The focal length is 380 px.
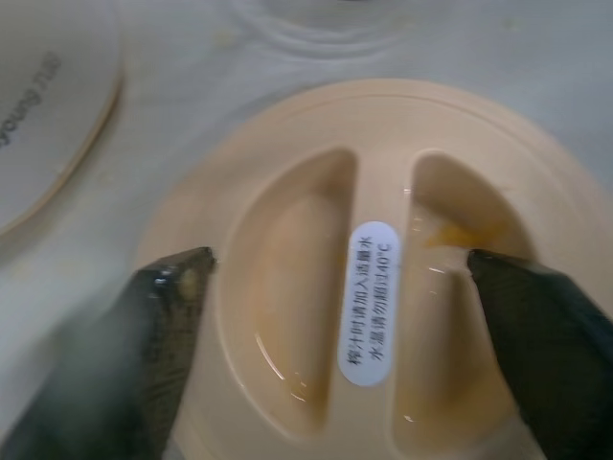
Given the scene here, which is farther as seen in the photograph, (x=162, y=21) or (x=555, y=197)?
(x=162, y=21)

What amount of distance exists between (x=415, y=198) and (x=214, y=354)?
6.9 centimetres

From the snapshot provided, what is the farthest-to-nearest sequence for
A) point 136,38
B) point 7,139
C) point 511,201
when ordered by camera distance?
point 136,38 → point 7,139 → point 511,201

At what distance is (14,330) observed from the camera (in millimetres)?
137

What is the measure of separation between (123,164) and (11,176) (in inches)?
1.45

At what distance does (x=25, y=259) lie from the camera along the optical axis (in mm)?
144

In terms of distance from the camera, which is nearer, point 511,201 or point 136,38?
point 511,201

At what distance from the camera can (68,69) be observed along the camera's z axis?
0.454 feet

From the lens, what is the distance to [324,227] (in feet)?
0.349

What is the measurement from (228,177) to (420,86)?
0.202 ft

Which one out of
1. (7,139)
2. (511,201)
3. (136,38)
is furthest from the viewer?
(136,38)

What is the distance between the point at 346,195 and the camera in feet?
0.349

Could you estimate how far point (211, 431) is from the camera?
0.089m

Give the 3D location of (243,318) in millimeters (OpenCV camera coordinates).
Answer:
(-17, 23, 101)

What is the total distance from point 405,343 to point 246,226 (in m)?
0.053

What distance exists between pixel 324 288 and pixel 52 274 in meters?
0.108

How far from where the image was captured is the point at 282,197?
4.27 inches

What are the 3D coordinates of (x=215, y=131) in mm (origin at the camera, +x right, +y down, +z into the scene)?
(-35, -39, 146)

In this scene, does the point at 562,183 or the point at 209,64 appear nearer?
the point at 562,183

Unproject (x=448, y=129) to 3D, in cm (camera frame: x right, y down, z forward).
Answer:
(3.9, -2.8, 10.3)

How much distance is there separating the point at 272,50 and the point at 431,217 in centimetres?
9.5

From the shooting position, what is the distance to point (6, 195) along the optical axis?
0.441 ft

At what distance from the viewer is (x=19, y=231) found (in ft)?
0.483
